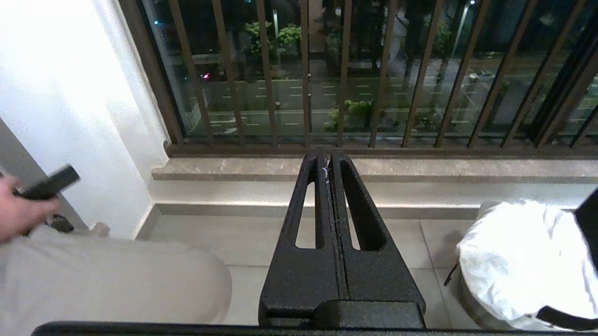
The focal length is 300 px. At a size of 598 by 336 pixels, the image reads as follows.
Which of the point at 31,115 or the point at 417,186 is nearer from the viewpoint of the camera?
the point at 31,115

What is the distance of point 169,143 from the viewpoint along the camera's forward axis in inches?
48.61

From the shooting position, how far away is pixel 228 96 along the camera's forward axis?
110.8 cm

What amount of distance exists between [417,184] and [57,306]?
1.154 m

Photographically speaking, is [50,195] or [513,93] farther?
[513,93]

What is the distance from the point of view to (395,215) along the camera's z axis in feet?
4.341

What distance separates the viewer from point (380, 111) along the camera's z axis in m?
1.109

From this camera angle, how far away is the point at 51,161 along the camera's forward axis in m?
0.858

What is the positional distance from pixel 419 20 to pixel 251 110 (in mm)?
630

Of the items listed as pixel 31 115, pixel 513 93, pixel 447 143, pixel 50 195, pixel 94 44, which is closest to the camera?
pixel 50 195

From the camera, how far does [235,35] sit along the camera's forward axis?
3.146 ft

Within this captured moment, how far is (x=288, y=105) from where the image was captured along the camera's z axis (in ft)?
3.675

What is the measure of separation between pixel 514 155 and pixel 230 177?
1113 millimetres

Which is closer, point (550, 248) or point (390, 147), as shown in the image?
point (550, 248)

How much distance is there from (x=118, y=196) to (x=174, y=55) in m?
0.558

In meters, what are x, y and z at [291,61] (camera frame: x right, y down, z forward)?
(-0.030, -0.353, 1.005)

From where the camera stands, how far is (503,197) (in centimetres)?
124.7

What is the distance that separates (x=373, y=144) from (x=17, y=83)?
1.093m

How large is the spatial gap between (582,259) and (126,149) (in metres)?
1.504

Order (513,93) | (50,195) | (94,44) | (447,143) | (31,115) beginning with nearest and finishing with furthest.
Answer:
(50,195), (31,115), (94,44), (513,93), (447,143)

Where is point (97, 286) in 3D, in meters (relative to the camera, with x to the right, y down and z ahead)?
(-0.268, 0.155, 0.396)

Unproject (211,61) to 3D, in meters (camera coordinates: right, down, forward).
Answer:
(-0.300, -0.364, 1.028)

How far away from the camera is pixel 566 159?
46.34 inches
